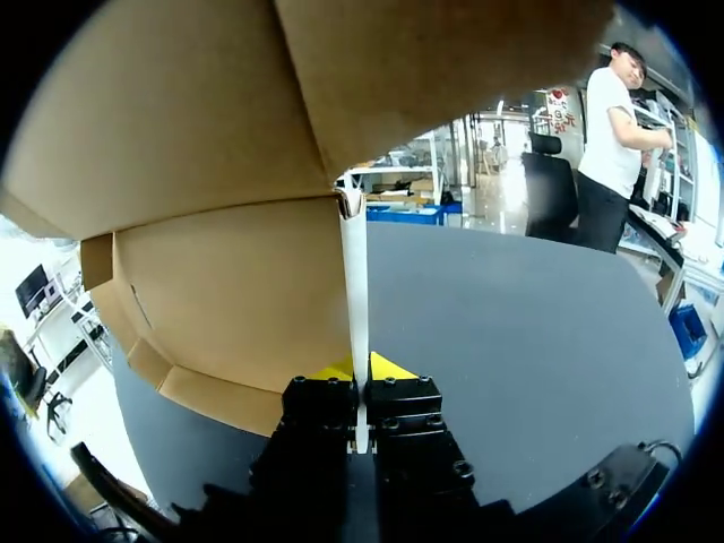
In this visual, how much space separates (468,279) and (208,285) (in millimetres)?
331

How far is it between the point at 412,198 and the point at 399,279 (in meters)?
2.482

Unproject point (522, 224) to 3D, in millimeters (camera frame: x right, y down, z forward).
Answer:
(1866, -561, 2333)

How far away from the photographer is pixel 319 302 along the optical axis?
10.7 cm

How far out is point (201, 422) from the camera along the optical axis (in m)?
0.167

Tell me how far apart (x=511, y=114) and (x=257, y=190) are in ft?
18.597

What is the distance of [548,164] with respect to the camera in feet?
3.716

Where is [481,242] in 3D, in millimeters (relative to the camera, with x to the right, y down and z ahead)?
(238, -60, 441)

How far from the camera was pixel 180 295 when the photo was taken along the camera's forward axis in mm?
118

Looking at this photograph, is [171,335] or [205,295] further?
[171,335]

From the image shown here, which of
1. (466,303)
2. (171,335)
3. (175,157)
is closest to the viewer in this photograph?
(175,157)

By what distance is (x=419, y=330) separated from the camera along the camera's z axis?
262 mm

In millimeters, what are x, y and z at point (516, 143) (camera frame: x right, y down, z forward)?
(3138, -2658, 3641)

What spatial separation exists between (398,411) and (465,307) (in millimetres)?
243

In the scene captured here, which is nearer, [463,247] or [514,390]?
[514,390]

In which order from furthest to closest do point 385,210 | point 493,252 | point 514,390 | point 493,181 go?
point 493,181, point 385,210, point 493,252, point 514,390

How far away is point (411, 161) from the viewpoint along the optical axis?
2476mm

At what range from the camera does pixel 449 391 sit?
186mm

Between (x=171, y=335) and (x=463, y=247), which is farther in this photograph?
(x=463, y=247)

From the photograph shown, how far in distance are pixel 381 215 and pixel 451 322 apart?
231.2 centimetres

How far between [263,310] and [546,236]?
1.623 meters

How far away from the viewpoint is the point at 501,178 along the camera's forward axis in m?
3.676

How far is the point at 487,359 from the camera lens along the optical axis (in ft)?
0.679
